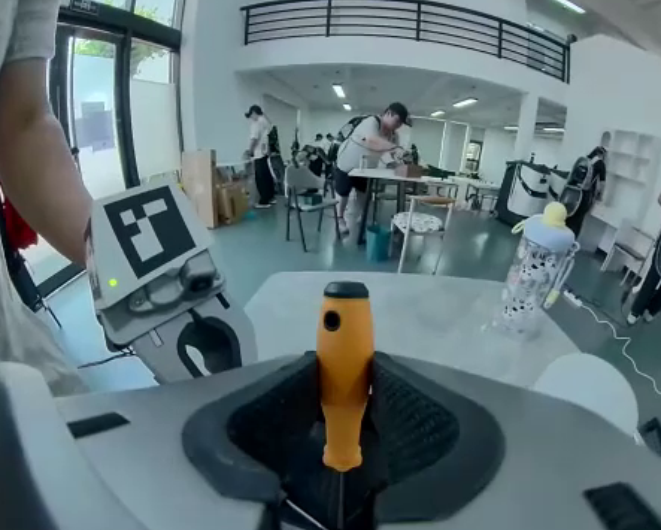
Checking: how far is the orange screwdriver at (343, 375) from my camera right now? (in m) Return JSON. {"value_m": 0.10}
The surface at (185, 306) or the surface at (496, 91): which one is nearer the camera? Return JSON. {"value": "surface at (185, 306)"}
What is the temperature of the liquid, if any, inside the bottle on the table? The temperature cannot be determined from the photo.
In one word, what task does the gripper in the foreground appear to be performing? Grasping
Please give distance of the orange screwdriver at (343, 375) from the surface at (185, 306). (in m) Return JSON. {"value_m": 0.13}
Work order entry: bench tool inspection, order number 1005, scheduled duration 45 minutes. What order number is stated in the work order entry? Order number 1005.
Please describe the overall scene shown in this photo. The photo shows a bright indoor workspace with white tables, several chairs and an upper level bordered by a dark railing. In the foreground, a gripper holds an orange-handled tool above a pale table, and a second device bearing a black-and-white square marker is visible to the left. Several people are present in the background, including one in a dark cap leaning over a table.
